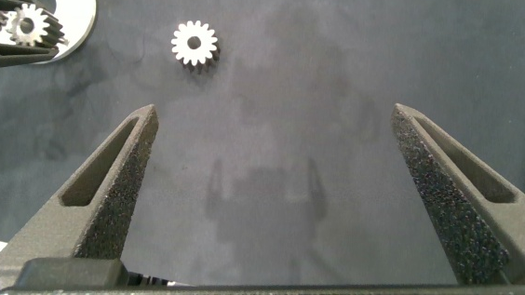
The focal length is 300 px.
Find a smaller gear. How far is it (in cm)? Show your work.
Position in the image: (195, 48)
Endpoints: (175, 53), (216, 38)
Span in the image = √((216 - 175)² + (53 - 38)²) = 44 px
True span ≈ 4.7 cm
Distance = focal length · true span / span in the image = 300 · 4.7 / 44 = 32.0 cm
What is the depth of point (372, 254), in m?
0.324
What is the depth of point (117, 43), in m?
0.361
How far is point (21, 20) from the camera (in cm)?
30.1
